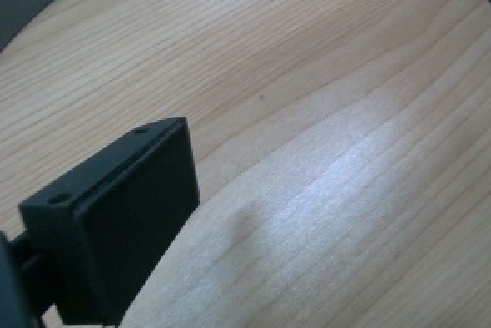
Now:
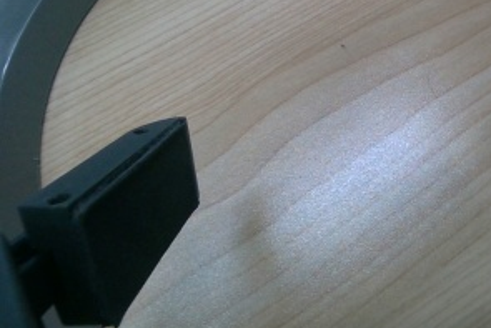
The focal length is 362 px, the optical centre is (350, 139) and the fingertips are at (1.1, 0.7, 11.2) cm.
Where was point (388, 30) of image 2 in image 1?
[306, 78]
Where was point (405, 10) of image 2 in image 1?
[322, 57]
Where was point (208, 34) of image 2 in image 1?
[122, 89]
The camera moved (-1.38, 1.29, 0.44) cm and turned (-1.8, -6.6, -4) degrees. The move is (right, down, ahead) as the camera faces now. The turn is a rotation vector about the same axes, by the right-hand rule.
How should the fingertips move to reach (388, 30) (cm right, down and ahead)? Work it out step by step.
In image 1: (306, 78)
Lens distortion: small
Without the rotation = (306, 78) rotated by (1.8, 6.6, 4) degrees = (352, 65)
Disparity in x = 352 − 388 = -36 px
Pixels from centre = 352 − 350 = 2 px
Depth = (focal length × move right − pixels from centre × move ahead) ÷ disparity = (362 × (-1.38) − 2 × 0.44) ÷ (-36) = (-499.56 − 0.88) ÷ (-36) = -500.44 ÷ (-36) = 13.9 cm
Right of the camera = (x − centre x) × depth ÷ focal length = (388 − 350) × 13.9 ÷ 362 = 1.5 cm
Down from the camera = (y − centre y) × depth ÷ focal length = (30 − 139) × 13.9 ÷ 362 = -4.2 cm
From the fingertips = (right, down, depth) − fingertips = (1.5, -4.2, 13.9) − (1.1, 0.7, 11.2) = (0.4, -4.9, 2.7) cm
Would closing now pinch that exact spot? no
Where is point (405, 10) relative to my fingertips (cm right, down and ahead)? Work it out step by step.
In image 1: (322, 57)
Lens distortion: small
Without the rotation = (322, 57) rotated by (1.8, 6.6, 4) degrees = (370, 45)
Disparity in x = 370 − 405 = -35 px
Pixels from centre = 370 − 350 = 20 px
Depth = (focal length × move right − pixels from centre × move ahead) ÷ disparity = (362 × (-1.38) − 20 × 0.44) ÷ (-35) = (-499.56 − 8.8) ÷ (-35) = -508.36 ÷ (-35) = 14.5 cm
Right of the camera = (x − centre x) × depth ÷ focal length = (405 − 350) × 14.5 ÷ 362 = 2.2 cm
Down from the camera = (y − centre y) × depth ÷ focal length = (10 − 139) × 14.5 ÷ 362 = -5.2 cm
From the fingertips = (right, down, depth) − fingertips = (2.2, -5.2, 14.5) − (1.1, 0.7, 11.2) = (1.1, -5.9, 3.3) cm
Would closing now pinch that exact spot? no
